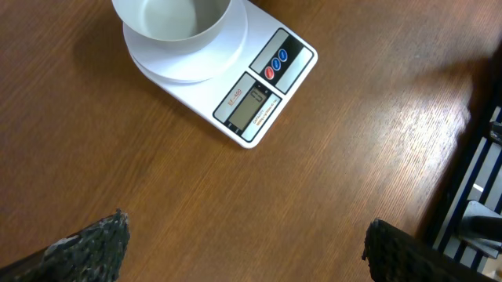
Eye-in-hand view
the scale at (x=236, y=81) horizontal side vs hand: left
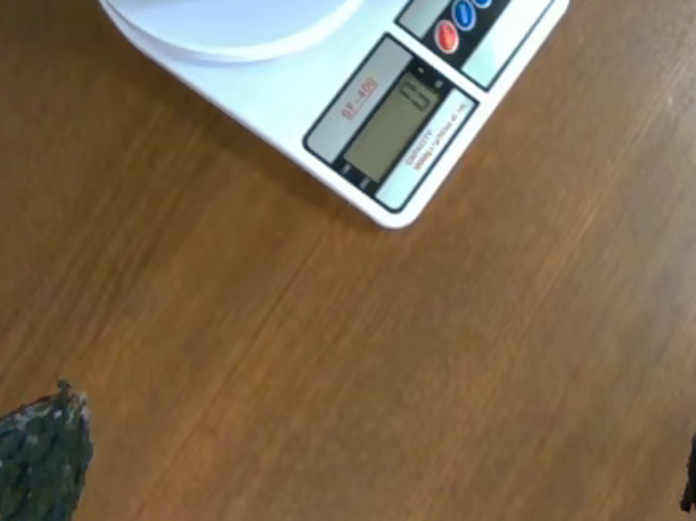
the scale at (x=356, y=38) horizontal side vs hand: left
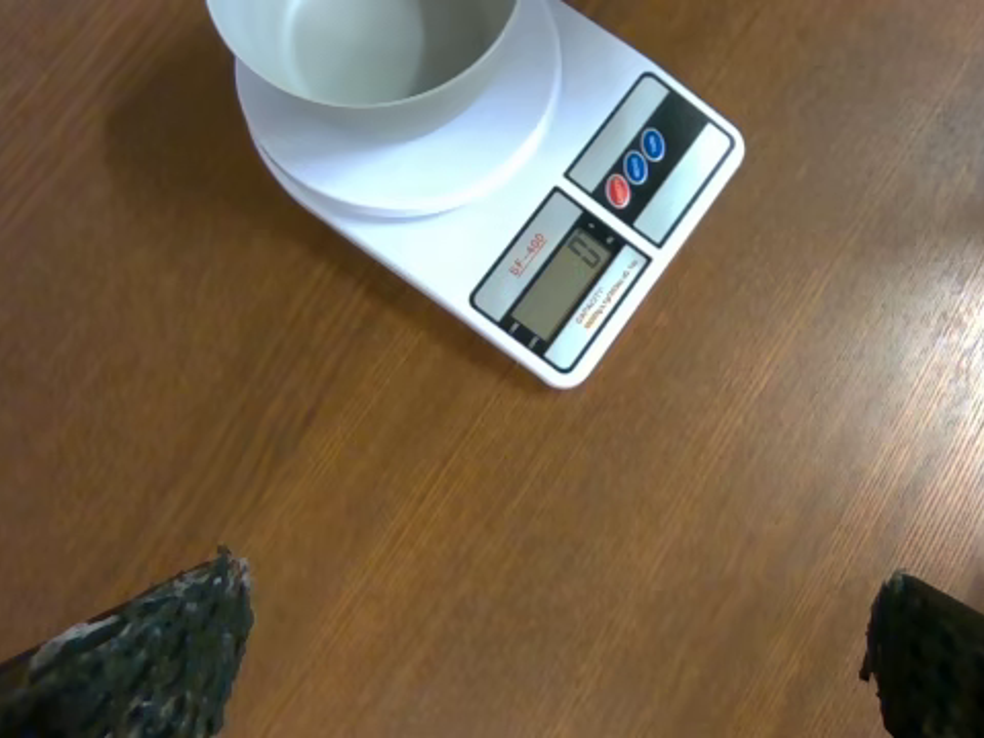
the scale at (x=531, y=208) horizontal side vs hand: left
